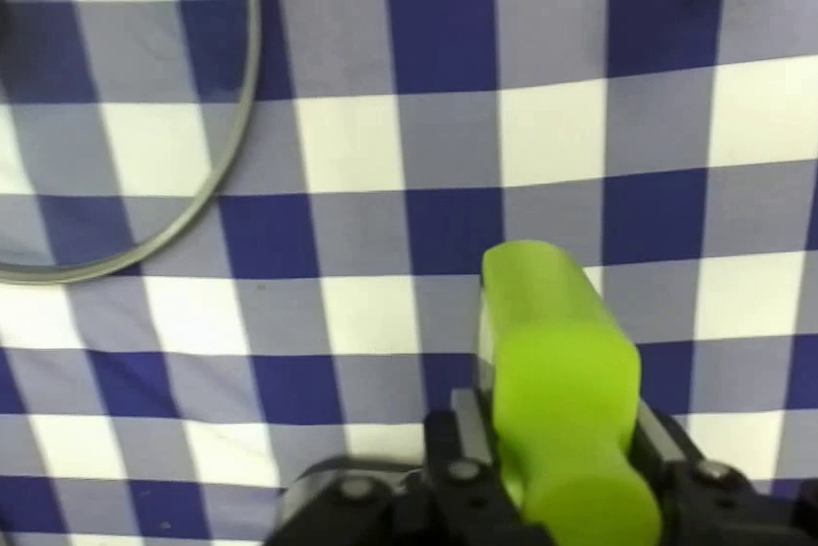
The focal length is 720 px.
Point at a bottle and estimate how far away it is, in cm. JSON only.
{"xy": [565, 385], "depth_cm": 14.9}
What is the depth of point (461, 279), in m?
0.346
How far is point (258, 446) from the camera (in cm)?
39.9
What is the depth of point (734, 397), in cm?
36.0
